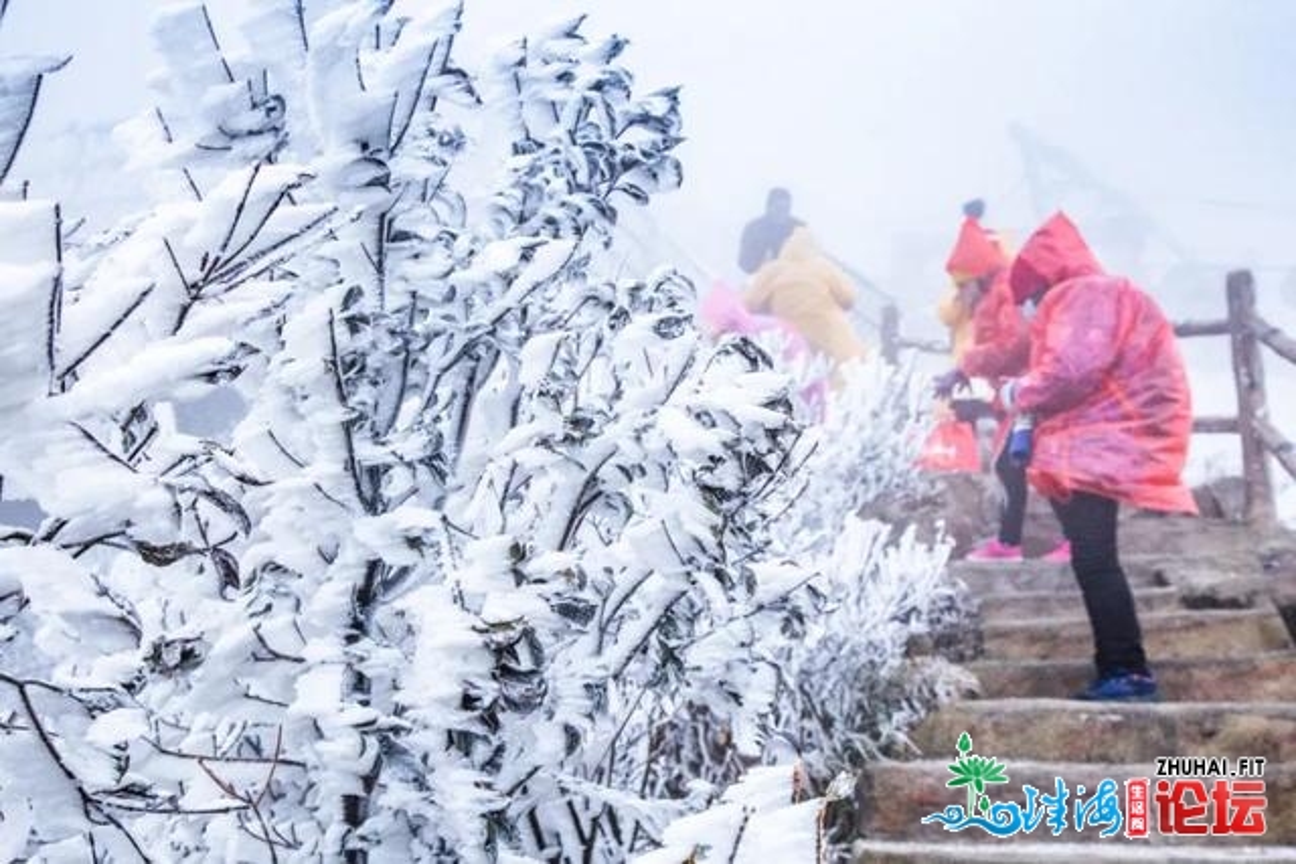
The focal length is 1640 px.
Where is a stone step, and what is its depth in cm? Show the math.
Location: (930, 794)
Edges: (857, 798), (1294, 806)
Apparent span = sqrt((1294 - 857)^2 + (806 - 798)^2) = 437 px
Physical span ≈ 124.4 cm
Depth = focal length * physical span / apparent span = 1640 * 124.4 / 437 = 466.9 cm
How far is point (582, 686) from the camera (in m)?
2.944
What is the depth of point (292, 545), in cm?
282.2
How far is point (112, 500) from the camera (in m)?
2.513
